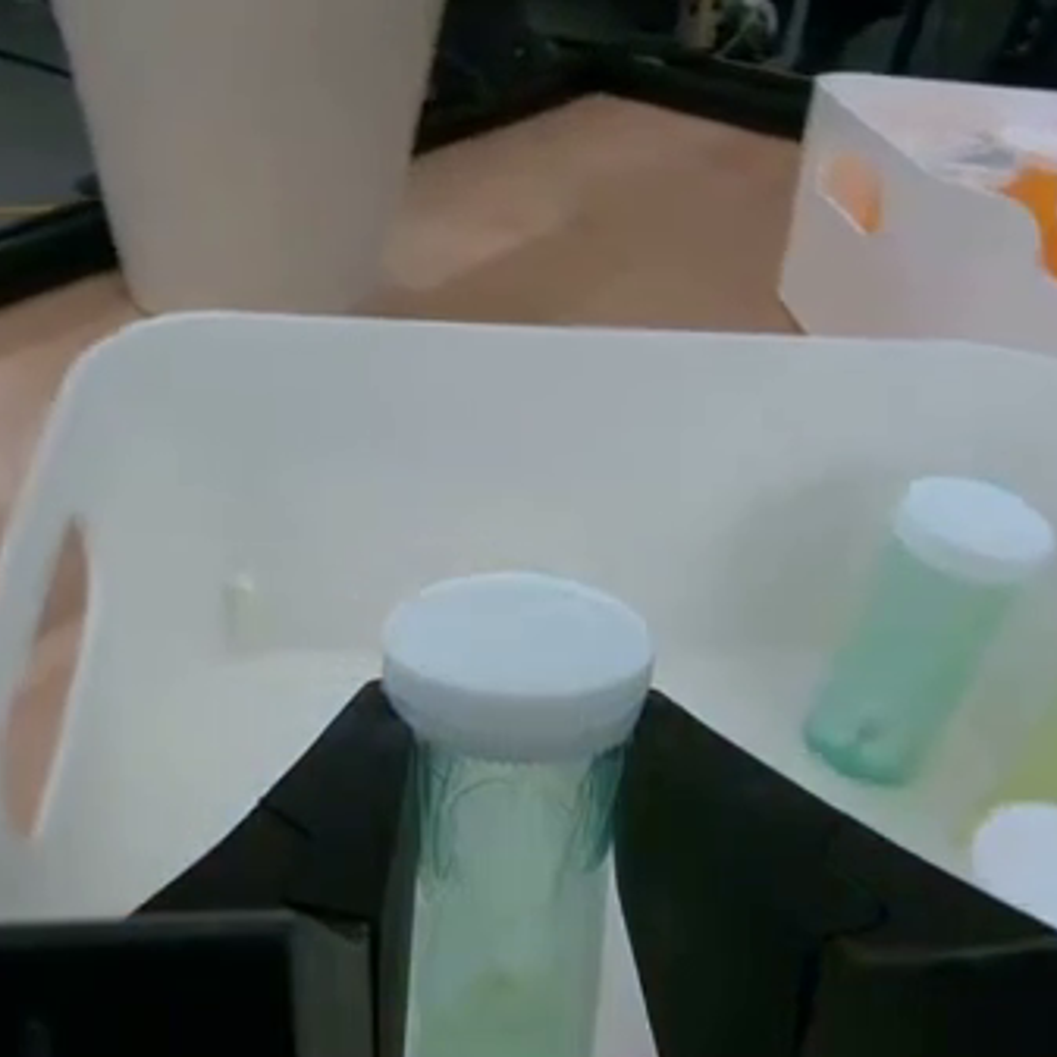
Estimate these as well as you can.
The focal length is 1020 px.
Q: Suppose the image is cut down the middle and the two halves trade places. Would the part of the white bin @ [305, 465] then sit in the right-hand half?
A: yes
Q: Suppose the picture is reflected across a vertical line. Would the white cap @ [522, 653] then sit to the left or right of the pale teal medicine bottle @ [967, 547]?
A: right
